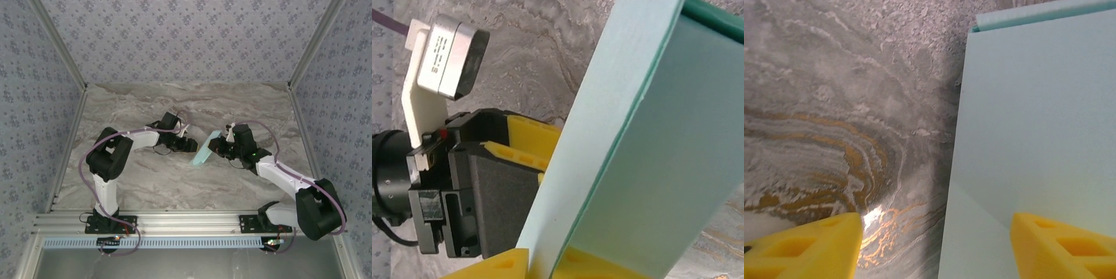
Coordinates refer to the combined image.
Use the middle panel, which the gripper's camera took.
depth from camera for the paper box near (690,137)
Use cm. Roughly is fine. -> 8 cm
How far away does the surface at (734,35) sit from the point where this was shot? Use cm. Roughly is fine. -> 8 cm
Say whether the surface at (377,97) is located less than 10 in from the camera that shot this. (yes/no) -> No
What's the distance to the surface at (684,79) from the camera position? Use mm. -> 75 mm
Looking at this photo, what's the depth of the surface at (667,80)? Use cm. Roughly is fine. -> 7 cm
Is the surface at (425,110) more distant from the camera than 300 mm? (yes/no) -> No
